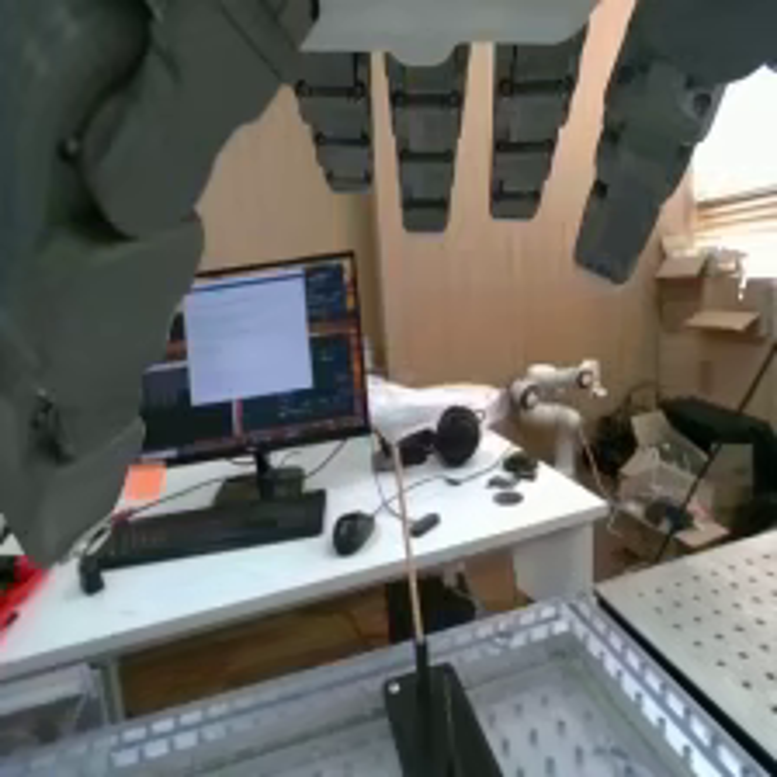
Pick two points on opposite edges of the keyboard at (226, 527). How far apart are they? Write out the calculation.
Physical size ≈ 43.3 cm
Edge pixels: (97, 548), (323, 512)
Size in the image = sqrt((323 - 97)^2 + (548 - 512)^2) = 229 px
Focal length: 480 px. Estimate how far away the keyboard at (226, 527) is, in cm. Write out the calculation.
Distance from the camera = focal length * physical size / size in the image = 480 * 43.3 / 229 = 90.8 cm
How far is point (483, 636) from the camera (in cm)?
48.9
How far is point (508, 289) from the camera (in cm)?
279.0
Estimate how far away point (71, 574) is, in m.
0.858
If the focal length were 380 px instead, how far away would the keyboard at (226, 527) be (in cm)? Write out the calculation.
Distance from the camera = focal length * physical size / size in the image = 380 * 43.3 / 229 = 71.9 cm
